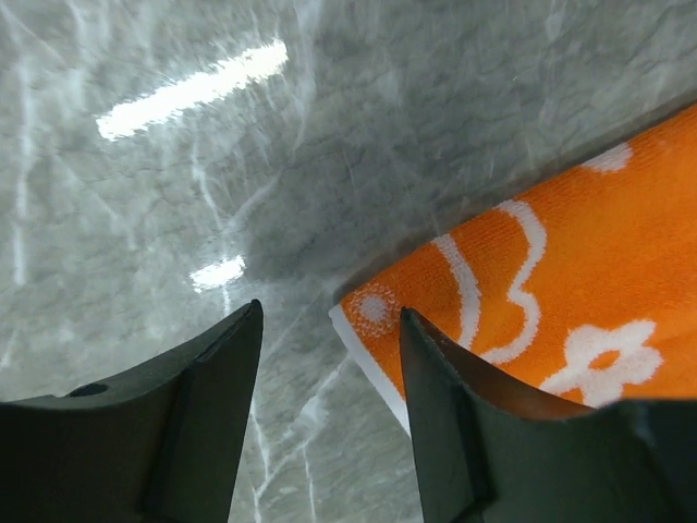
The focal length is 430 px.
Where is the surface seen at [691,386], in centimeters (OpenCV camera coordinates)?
(15.2, 5.4, 18.7)

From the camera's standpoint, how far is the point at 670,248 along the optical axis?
0.514 feet

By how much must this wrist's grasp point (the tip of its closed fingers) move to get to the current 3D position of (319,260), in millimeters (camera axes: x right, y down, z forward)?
(-5, -19, 14)

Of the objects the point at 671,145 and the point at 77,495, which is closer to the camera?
the point at 77,495

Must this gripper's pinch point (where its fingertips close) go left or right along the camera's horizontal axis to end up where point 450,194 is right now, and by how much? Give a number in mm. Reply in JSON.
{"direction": "right", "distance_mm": 43}

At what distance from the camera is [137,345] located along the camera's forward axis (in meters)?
0.177

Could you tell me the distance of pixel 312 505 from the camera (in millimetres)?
225

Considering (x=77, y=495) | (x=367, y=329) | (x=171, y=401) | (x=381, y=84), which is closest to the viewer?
(x=77, y=495)

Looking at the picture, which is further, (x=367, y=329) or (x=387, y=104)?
(x=367, y=329)

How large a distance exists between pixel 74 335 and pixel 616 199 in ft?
0.701

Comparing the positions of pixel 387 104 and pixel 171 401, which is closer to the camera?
pixel 171 401

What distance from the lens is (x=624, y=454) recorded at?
0.035m

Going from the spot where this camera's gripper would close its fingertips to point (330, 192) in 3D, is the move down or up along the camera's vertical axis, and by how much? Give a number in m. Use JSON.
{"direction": "up", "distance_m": 0.043}

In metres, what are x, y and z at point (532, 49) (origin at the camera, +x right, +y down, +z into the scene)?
(0.059, -0.068, 0.134)

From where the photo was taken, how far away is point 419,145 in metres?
0.146

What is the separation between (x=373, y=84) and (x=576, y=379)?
0.484ft

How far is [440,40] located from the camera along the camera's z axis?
13.2 cm

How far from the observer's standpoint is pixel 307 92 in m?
0.138

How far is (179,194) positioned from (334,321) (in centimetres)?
7.4

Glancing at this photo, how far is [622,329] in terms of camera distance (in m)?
0.168

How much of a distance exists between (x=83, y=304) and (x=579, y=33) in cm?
20.2

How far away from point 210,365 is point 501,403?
0.204 feet

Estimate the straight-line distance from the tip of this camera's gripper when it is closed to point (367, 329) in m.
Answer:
0.020

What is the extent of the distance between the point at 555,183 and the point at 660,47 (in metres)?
0.051

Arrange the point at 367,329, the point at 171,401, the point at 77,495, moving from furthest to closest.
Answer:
the point at 367,329, the point at 171,401, the point at 77,495

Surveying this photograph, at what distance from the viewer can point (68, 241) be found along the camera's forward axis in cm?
15.6

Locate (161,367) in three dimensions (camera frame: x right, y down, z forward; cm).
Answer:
(-3.9, 2.2, 8.9)
